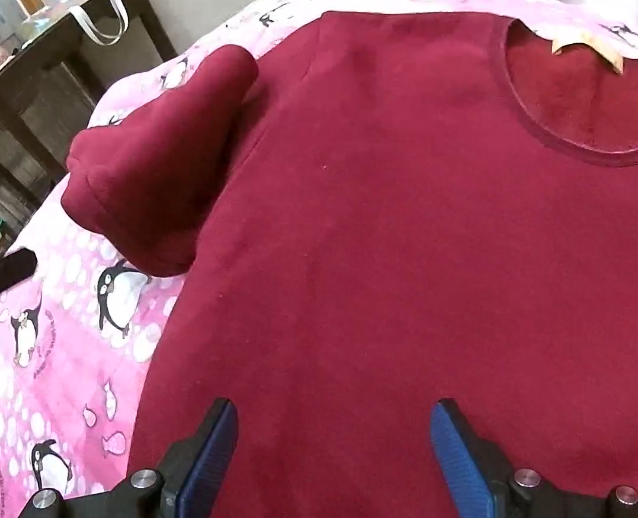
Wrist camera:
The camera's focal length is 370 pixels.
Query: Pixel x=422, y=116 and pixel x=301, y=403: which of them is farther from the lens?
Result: pixel x=422, y=116
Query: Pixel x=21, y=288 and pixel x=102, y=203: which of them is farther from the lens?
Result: pixel x=21, y=288
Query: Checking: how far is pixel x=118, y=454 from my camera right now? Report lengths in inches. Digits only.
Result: 6
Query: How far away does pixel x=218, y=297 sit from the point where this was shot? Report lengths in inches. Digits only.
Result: 6
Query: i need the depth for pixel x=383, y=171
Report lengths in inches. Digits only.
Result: 6
